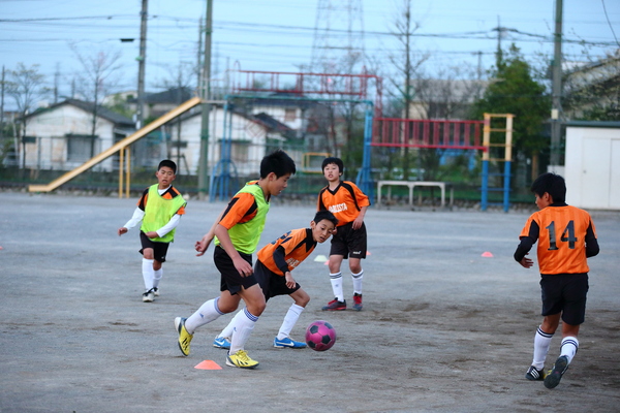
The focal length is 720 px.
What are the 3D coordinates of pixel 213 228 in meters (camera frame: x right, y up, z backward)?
(-0.74, -0.17, -5.56)

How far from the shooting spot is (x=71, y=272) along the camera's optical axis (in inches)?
413

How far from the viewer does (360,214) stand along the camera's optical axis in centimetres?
870

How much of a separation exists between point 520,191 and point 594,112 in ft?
17.1

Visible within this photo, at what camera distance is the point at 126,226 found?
869 cm

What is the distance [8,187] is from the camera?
116 ft

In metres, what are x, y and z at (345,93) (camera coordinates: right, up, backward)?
(1.45, 4.61, -29.36)

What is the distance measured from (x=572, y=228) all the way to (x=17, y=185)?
111 feet

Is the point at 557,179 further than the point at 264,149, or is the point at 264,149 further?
the point at 264,149

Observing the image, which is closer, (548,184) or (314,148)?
(548,184)

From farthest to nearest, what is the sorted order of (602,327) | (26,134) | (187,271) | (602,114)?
1. (26,134)
2. (602,114)
3. (187,271)
4. (602,327)

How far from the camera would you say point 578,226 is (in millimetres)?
5387

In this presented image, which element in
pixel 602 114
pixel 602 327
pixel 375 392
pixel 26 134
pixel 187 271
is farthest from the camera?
pixel 26 134

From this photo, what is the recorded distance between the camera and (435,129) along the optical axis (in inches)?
1161

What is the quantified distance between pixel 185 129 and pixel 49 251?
136ft

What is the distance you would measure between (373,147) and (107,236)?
19113 millimetres

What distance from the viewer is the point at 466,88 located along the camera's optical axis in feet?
121

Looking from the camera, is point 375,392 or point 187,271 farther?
point 187,271

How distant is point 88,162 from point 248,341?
2799 centimetres

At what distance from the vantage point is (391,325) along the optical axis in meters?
7.39

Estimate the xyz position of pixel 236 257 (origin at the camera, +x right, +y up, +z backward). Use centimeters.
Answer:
(-55, -38, -532)

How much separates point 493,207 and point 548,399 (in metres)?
27.0

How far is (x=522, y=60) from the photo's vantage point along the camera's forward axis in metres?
33.6
